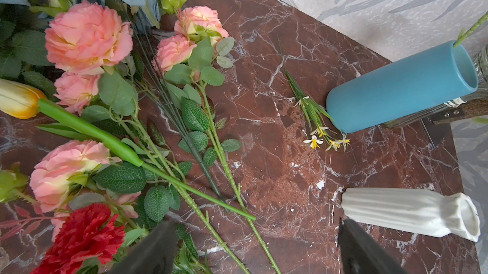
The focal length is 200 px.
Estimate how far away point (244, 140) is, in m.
0.34
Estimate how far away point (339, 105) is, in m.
0.40
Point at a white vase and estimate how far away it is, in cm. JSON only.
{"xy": [413, 210], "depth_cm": 28.5}
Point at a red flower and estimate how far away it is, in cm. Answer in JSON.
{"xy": [85, 240], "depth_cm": 15.8}
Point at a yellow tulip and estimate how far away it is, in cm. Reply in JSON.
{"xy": [23, 101], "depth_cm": 20.5}
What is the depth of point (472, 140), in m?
0.68
